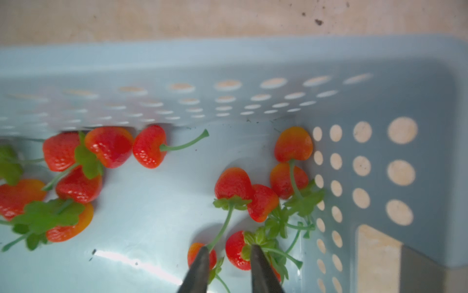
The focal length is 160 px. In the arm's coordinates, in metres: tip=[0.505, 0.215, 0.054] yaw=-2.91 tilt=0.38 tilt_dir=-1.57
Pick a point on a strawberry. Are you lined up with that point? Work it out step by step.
Strawberry: pixel (80, 188)
Going straight down, the gripper lands at: (228, 220)
Gap right in the picture ≈ -0.092 m
Gap up in the picture ≈ 0.028 m
Picture right, in the arm's axes = (cos(yaw), sin(yaw)) = (cos(-2.91), sin(-2.91)) = (-0.973, -0.230)
Picture up, in the arm's axes = (-sin(yaw), cos(yaw)) = (0.230, -0.973)
Move = gap right × picture right + gap up × picture up = -0.092 × (-0.973, -0.230) + 0.028 × (0.230, -0.973) = (0.096, -0.006) m
New position = tip + move = (0.505, 0.215) + (0.096, -0.006) = (0.601, 0.209) m
Length of the move = √(0.096² + (-0.006)²) = 0.096 m
Lined up (within 0.02 m)? 0.096 ≥ 0.02, so no
